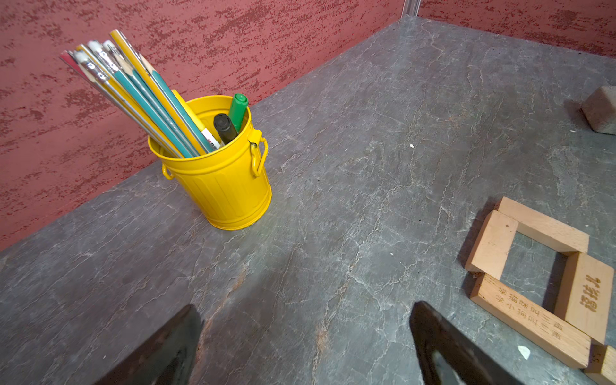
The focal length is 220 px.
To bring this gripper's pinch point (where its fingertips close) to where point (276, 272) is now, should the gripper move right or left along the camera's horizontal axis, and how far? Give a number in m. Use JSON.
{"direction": "left", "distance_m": 0.032}

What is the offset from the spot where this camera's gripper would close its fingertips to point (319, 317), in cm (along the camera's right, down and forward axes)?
(1.2, 6.3, 11.2)

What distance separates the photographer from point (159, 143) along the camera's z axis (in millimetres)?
195

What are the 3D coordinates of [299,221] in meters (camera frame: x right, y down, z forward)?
(-0.008, 0.036, 0.268)

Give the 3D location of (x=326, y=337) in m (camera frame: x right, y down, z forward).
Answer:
(0.019, 0.126, 0.198)

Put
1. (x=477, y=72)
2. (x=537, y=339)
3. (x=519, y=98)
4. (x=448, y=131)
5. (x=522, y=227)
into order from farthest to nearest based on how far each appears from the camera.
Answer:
(x=477, y=72), (x=519, y=98), (x=448, y=131), (x=522, y=227), (x=537, y=339)

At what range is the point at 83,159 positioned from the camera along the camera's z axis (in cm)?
30.1

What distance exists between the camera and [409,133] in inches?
13.57

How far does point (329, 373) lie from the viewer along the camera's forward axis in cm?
18.3

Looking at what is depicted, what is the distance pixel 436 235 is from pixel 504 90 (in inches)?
13.10

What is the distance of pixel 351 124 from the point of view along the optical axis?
36.8cm

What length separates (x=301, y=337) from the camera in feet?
0.653

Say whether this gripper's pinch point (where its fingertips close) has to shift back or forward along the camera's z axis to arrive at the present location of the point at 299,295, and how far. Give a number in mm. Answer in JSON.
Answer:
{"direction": "forward", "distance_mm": 125}

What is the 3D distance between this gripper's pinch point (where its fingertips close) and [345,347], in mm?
131

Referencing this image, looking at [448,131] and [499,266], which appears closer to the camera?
[499,266]

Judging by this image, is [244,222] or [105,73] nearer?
[105,73]

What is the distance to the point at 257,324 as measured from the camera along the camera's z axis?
207 millimetres

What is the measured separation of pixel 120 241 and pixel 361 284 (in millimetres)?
296

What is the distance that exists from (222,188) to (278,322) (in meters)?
0.133

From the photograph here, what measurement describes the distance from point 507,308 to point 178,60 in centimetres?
47.2

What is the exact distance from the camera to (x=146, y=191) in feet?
1.039

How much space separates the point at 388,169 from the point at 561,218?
0.641 feet

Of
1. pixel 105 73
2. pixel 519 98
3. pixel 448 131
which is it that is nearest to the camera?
pixel 105 73

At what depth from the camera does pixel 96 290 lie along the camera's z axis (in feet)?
0.782

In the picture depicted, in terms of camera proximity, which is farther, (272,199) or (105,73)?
(272,199)

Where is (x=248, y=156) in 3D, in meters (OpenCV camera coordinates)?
(-0.056, -0.031, 0.212)

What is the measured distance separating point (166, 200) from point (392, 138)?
0.347 meters
